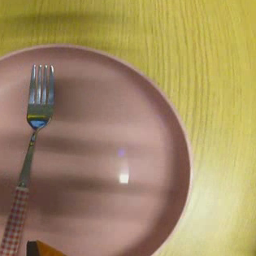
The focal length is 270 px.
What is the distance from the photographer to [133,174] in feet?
0.667

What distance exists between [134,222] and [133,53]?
0.154 meters

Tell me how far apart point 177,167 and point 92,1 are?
18.2cm

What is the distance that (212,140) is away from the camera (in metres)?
0.219

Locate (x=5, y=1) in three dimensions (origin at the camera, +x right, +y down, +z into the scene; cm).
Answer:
(-10.7, -15.2, 22.4)

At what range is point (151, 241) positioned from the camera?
7.27 inches

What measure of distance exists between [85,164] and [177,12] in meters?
0.181

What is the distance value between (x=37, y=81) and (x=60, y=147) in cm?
6.3

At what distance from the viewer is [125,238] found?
0.194 metres

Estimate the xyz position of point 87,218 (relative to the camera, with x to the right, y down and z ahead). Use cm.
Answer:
(-2.8, 8.0, 19.7)

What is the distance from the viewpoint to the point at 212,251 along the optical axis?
0.683ft

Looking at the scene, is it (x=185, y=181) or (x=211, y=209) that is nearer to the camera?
(x=185, y=181)

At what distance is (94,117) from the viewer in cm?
20.6

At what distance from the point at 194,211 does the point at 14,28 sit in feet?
0.797

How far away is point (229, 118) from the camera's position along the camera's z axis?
0.731 feet

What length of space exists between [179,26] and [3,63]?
0.533 ft

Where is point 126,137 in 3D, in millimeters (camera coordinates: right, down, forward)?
(-1, 8, 206)

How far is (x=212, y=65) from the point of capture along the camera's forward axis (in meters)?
0.228

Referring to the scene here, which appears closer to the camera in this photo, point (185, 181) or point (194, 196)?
point (185, 181)

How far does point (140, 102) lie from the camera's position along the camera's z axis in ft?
0.677
